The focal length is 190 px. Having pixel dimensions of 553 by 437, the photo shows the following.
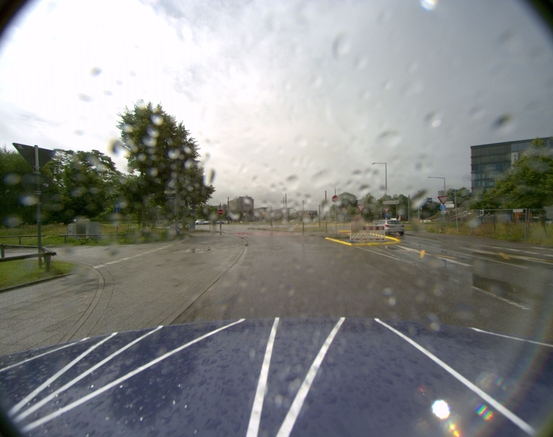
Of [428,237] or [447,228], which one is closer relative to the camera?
[428,237]

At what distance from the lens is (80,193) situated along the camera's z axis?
25297 mm

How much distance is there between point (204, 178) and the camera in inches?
1115

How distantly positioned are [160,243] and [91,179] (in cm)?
2358

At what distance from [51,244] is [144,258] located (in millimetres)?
12059

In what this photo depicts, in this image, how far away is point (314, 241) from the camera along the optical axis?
1379cm

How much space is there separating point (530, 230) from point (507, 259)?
859cm

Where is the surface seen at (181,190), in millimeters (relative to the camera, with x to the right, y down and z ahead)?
(-12700, -4022, 25583)

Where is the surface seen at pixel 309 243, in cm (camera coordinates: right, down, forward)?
(209, 153, 1273)

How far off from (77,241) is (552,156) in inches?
2470

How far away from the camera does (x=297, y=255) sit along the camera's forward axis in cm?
898

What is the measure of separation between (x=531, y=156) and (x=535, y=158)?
7.05ft

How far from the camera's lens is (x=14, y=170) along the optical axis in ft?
72.3

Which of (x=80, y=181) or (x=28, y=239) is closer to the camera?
(x=28, y=239)

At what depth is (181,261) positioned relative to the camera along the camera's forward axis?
7.79 meters

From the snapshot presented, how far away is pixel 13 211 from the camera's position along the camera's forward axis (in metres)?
23.6

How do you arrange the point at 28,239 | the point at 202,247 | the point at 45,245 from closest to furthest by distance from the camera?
1. the point at 202,247
2. the point at 45,245
3. the point at 28,239

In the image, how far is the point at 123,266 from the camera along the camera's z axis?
274 inches

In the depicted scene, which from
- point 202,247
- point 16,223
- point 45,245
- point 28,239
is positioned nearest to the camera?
point 202,247

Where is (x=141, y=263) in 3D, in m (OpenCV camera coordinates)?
(-5.20, 1.65, 7.43)

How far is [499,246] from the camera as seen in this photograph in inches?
428

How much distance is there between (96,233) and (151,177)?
20.5ft

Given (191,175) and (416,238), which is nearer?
(416,238)
